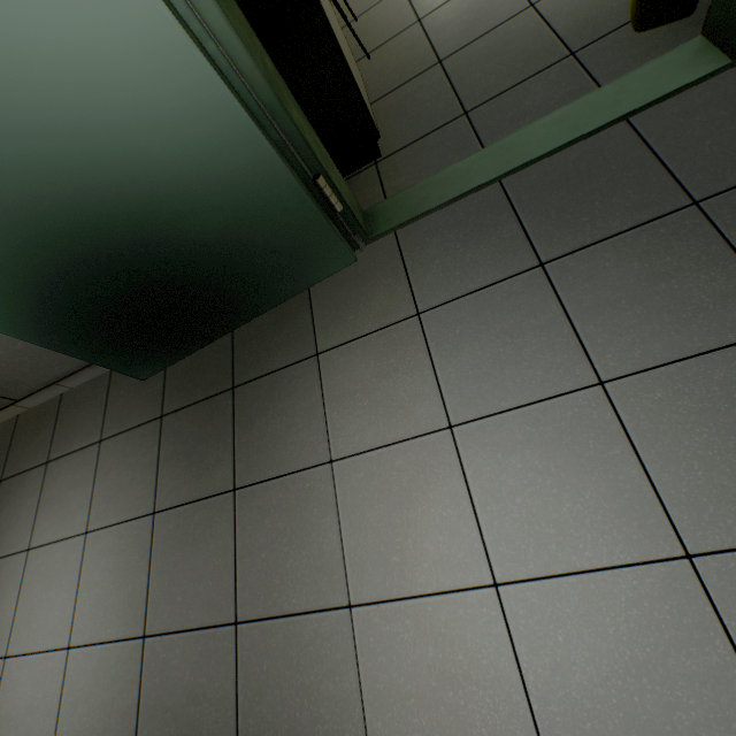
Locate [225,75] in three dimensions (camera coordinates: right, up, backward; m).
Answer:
(-0.41, 0.86, -1.08)

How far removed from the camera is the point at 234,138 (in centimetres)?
117

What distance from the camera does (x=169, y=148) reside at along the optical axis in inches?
45.1

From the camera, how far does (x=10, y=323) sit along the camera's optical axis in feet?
5.10

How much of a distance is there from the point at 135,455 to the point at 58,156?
1.47 metres

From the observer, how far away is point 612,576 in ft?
3.29

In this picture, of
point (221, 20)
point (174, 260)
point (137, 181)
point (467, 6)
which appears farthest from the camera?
point (467, 6)

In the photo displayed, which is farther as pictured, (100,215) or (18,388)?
(18,388)

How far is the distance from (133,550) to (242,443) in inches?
29.6

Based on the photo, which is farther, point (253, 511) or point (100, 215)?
point (253, 511)

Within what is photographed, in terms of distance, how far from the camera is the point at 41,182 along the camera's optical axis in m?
1.13

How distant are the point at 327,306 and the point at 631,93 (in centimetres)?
151

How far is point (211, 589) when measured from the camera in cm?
151

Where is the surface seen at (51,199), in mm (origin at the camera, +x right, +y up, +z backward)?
(-1018, 541, -1183)

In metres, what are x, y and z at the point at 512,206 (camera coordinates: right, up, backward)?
(0.60, 0.68, -1.54)

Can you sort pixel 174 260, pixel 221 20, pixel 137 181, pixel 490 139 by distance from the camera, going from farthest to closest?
pixel 490 139 > pixel 174 260 > pixel 137 181 > pixel 221 20

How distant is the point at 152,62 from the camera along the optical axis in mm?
964

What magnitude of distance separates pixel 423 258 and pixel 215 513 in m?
1.47

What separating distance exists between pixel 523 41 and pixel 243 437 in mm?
2388

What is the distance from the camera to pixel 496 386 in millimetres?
1312

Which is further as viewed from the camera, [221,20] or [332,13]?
[332,13]

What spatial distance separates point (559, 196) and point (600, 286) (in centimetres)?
45

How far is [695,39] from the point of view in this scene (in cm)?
142
